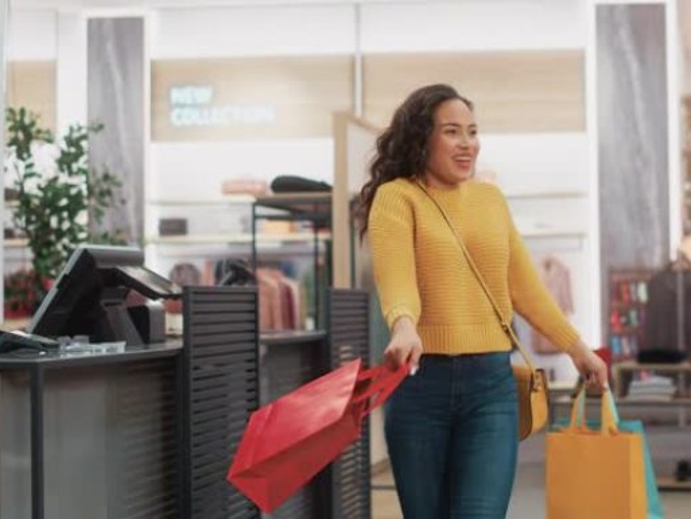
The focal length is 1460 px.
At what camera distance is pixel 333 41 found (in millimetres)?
10912

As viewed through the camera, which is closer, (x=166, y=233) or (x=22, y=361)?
(x=22, y=361)

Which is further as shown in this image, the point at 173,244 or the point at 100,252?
the point at 173,244

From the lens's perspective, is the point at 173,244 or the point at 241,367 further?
the point at 173,244

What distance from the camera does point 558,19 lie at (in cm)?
1059

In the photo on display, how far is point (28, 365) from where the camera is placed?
3052 mm

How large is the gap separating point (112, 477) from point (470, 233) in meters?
1.12

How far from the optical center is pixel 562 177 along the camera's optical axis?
10.6 metres

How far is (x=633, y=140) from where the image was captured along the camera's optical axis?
401 inches

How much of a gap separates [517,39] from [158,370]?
7.26 meters

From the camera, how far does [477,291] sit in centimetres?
313

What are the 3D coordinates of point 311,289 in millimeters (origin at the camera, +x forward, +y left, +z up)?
(10705, 246, -217)

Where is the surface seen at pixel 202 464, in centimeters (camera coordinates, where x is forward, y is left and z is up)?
(403, 39, -56)

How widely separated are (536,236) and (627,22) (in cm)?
165

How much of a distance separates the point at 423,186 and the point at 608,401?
655 mm

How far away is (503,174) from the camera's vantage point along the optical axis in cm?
1068

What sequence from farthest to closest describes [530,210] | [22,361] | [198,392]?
[530,210], [198,392], [22,361]

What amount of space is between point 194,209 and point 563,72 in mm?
2960

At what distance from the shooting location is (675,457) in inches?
371

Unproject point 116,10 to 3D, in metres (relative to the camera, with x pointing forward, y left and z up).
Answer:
(11.05, 1.72, 1.88)

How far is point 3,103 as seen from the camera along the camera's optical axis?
22.0ft

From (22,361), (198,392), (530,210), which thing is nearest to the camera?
(22,361)

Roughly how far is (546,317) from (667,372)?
6.07 meters
